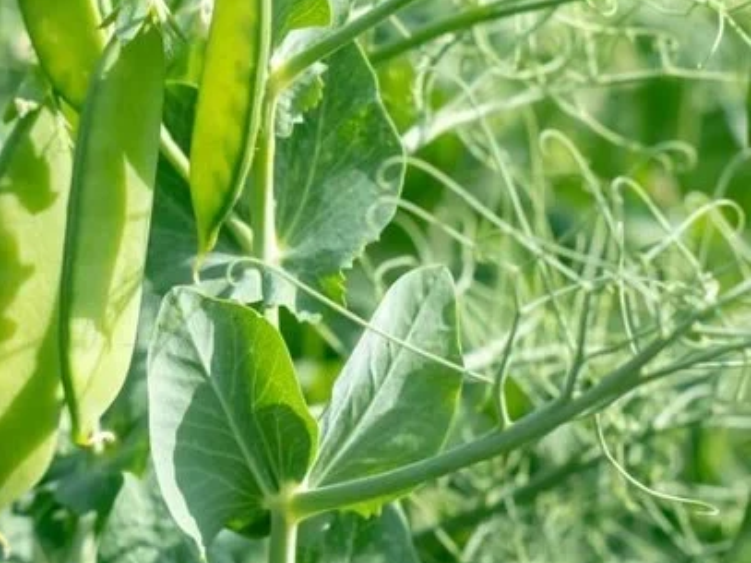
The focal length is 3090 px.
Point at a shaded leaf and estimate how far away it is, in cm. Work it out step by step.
Pixel: (334, 178)
Edges: (299, 305), (364, 56)
Size in pixels = √((364 − 299)² + (305 − 56)²) = 257 px
True size ≈ 4.6 cm
Distance from the camera = focal length × true size ÷ size in pixels = 3090 × 4.6 ÷ 257 = 55.3 cm
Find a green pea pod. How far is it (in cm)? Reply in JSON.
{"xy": [21, 314], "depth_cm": 51.2}
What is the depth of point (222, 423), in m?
0.518
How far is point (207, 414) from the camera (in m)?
0.517
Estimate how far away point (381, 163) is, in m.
0.551
